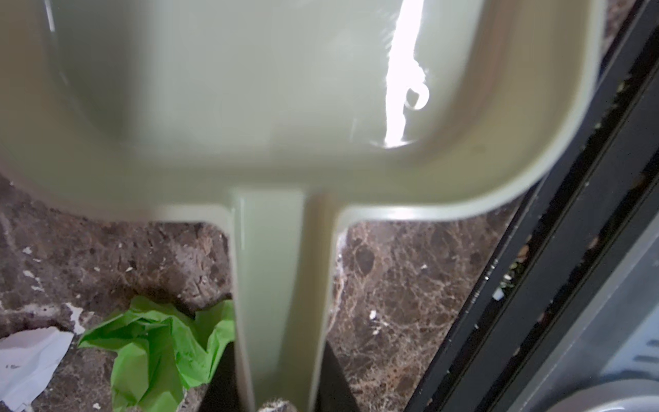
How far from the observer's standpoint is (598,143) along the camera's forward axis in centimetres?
15.2

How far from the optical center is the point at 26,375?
0.156m

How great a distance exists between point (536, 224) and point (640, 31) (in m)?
0.075

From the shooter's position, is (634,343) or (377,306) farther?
(634,343)

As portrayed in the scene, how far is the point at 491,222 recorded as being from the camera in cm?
16.2

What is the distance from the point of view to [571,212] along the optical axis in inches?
6.55

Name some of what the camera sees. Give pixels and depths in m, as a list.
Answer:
- green scrap (162,355): 0.143 m
- white scrap (14,368): 0.146 m

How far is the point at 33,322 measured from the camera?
5.95 inches

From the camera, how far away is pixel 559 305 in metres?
0.198

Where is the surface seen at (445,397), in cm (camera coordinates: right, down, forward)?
(6.3, 9.9, 22.2)

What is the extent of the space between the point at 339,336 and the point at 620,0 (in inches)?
6.55

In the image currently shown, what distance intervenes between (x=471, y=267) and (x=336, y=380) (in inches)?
4.40

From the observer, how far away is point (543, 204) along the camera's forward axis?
0.162 meters

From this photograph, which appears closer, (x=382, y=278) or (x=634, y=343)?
(x=382, y=278)

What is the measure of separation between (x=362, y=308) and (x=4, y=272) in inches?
6.38

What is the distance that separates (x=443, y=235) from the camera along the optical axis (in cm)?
16.2

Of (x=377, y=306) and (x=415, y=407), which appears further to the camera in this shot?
(x=415, y=407)

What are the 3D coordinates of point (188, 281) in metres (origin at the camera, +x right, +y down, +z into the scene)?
(-0.064, 0.032, 0.153)
